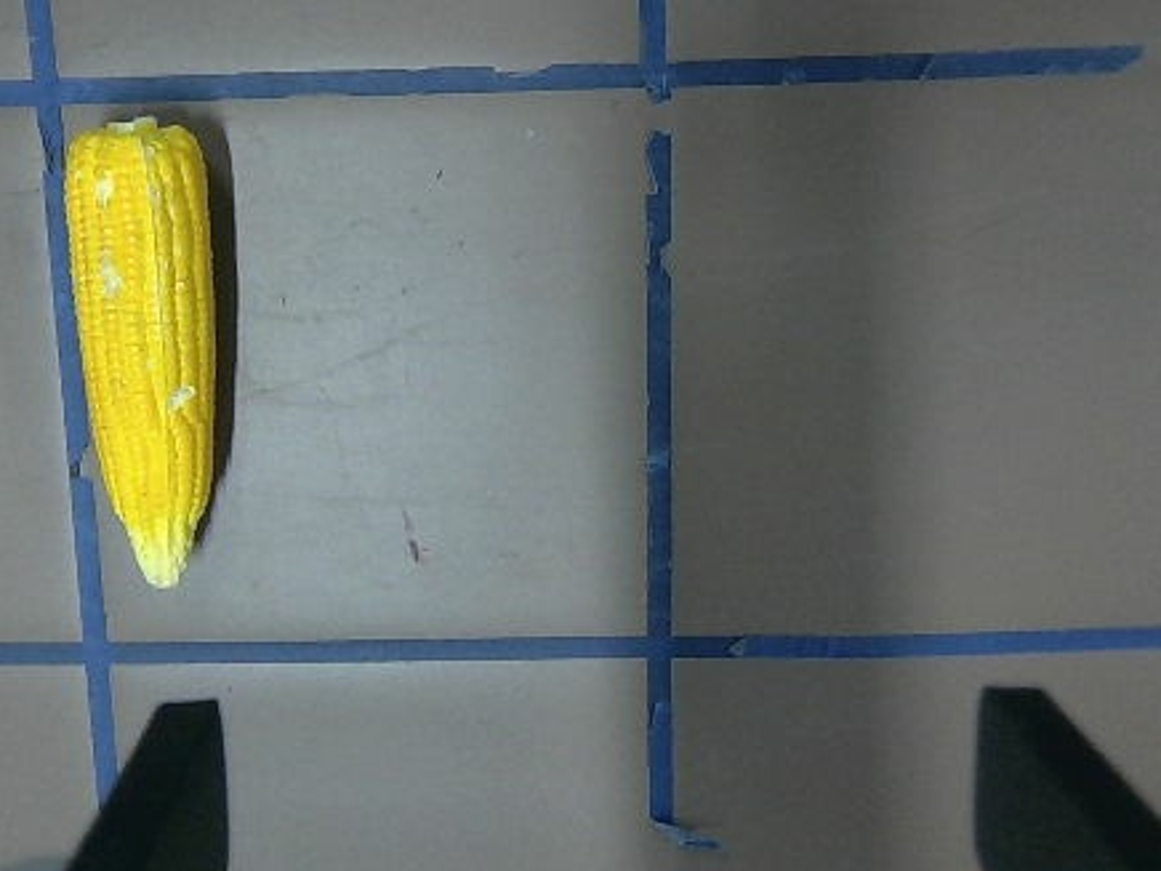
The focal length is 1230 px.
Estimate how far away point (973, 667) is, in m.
0.52
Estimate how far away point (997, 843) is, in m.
0.14
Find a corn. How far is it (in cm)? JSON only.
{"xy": [134, 171], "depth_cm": 44.6}
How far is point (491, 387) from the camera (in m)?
0.50
